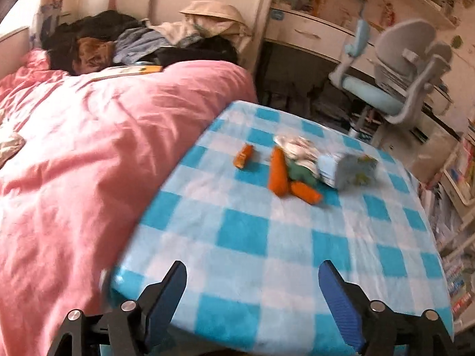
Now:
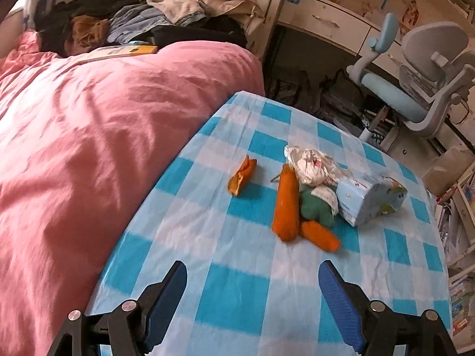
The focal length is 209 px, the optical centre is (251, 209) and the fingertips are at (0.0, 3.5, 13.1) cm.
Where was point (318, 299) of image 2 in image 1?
[308, 237]
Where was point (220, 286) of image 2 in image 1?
[232, 223]
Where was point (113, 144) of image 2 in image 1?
[147, 133]
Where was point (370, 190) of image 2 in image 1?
[342, 159]
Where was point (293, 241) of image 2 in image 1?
[285, 196]
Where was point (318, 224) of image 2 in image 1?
[303, 184]
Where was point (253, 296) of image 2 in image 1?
[257, 230]
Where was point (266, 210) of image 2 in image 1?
[263, 177]
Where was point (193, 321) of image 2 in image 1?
[213, 246]
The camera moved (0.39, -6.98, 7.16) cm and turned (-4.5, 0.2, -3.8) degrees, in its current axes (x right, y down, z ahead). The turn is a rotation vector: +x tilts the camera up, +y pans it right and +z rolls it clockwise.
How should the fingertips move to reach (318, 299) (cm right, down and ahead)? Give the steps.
Same point in image 1: (308, 237)
Lens distortion: too large to triangulate
Depth ≈ 18.2 cm
Right of the camera ≈ 6.5 cm
Down from the camera ≈ 8.7 cm
From the fingertips = (right, down, depth) - fingertips = (6.5, 8.7, 18.2) - (0.0, 3.5, 13.1) = (6.5, 5.2, 5.1) cm
If I closed now, would that point be between the fingertips? no
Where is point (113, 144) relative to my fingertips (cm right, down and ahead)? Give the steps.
Same point in image 1: (147, 133)
Lens distortion: too large to triangulate
Depth ≈ 18.0 cm
Right of the camera ≈ -14.7 cm
Down from the camera ≈ -6.9 cm
From the fingertips = (right, down, depth) - fingertips = (-14.7, -6.9, 18.0) - (0.0, 3.5, 13.1) = (-14.7, -10.4, 4.9) cm
If I closed now, would that point be between the fingertips? no
